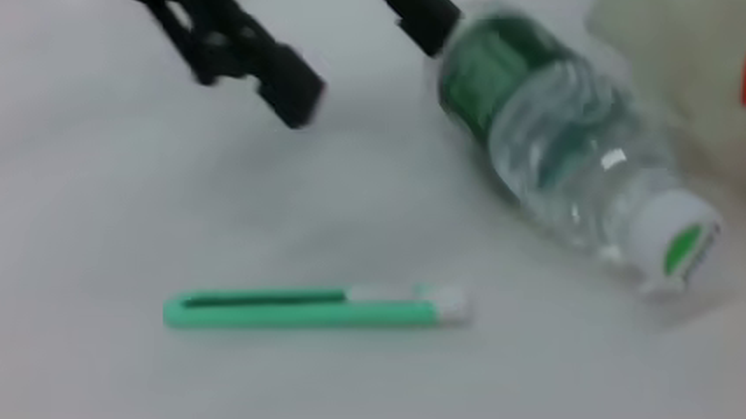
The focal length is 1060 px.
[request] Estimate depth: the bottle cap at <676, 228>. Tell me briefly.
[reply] Relative to the camera, the bottle cap at <676, 228> sits at a depth of 36.0 centimeters.
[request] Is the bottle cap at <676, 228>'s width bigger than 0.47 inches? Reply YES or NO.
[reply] YES.
